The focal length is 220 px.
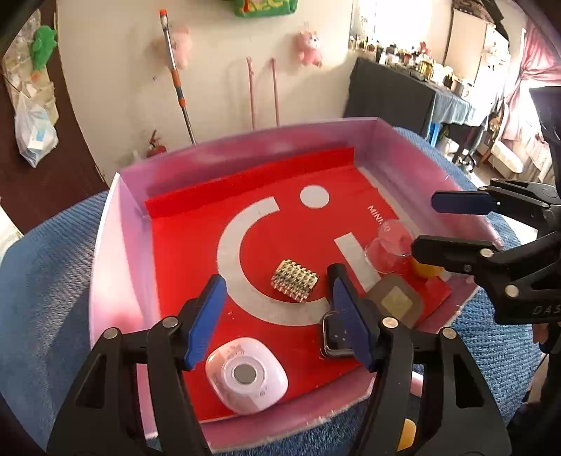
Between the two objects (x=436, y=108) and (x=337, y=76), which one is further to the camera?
(x=337, y=76)

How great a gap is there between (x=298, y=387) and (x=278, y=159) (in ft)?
0.71

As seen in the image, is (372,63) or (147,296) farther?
(372,63)

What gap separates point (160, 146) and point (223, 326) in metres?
1.27

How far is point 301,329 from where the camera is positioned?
15.1 cm

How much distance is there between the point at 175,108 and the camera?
1007mm

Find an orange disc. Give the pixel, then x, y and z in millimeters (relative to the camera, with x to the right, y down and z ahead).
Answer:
(426, 270), at (134, 42, 159)

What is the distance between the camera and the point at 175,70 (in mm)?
755

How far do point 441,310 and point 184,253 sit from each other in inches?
9.67

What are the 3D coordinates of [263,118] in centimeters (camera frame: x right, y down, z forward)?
(-9.6, -67.6, 127.4)

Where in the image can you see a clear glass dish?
(389, 251)

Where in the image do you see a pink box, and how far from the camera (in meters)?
(116,225), 0.145 meters

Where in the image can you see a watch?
[335,333]

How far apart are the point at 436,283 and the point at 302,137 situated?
0.21 m

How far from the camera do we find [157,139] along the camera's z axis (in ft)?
3.59

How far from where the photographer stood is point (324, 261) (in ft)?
0.62

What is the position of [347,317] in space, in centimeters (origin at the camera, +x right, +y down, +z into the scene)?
(3.3, 4.4, 9.2)

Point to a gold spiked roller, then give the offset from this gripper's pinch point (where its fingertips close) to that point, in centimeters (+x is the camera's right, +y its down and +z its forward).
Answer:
(295,284), offset (1.2, 0.9, 2.2)

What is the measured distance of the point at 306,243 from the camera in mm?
202

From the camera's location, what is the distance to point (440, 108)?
83.2 centimetres

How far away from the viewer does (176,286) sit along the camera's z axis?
6.64 inches

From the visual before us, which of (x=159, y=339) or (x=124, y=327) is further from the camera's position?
(x=124, y=327)
